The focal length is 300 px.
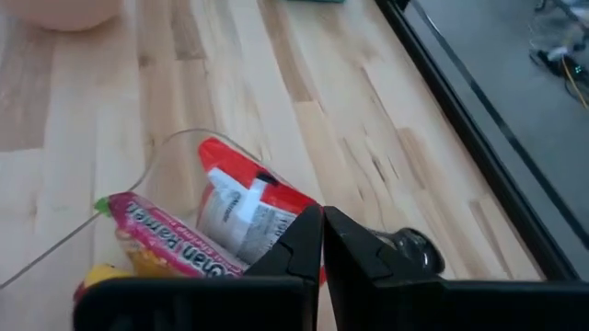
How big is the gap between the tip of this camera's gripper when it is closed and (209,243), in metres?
0.091

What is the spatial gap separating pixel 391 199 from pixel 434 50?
2.115 m

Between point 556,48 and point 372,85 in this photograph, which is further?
point 556,48

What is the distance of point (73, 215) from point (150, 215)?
0.488 ft

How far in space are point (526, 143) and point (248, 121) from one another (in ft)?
6.700

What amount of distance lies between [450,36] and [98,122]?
99.37 inches

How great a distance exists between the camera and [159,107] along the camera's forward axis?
33.8 centimetres

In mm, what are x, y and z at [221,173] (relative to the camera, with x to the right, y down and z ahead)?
(-46, 4, 186)

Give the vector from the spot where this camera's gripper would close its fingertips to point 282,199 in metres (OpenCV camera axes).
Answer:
(-0.018, 0.001, 0.069)

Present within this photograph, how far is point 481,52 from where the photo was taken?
219.1 centimetres

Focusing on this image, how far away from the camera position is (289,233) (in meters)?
0.078

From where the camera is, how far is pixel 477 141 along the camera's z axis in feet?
1.301

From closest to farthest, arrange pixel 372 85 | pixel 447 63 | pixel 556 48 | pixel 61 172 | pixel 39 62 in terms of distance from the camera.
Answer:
pixel 61 172
pixel 39 62
pixel 372 85
pixel 447 63
pixel 556 48

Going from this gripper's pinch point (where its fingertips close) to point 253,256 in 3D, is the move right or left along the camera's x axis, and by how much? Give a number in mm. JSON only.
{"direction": "left", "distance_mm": 36}

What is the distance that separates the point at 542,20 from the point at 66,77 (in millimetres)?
3618

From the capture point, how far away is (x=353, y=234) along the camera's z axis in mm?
78

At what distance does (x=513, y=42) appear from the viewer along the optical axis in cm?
236.8

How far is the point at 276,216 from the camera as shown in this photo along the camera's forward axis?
17.6cm

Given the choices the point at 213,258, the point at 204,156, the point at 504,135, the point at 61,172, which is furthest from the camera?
the point at 504,135

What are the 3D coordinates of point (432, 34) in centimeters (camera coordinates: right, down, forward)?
(100.9, -97.0, 216.9)

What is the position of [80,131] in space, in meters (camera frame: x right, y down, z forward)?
(-0.220, -0.037, 0.303)

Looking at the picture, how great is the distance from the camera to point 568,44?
246.5cm

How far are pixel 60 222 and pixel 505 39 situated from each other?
3.021 m

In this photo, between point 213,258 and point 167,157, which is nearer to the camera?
point 213,258

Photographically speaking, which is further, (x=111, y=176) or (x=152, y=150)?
(x=152, y=150)

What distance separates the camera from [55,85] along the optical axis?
12.71 inches

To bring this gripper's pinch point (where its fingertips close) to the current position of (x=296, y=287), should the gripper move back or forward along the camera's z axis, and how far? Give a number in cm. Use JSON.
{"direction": "back", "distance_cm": 7.4}
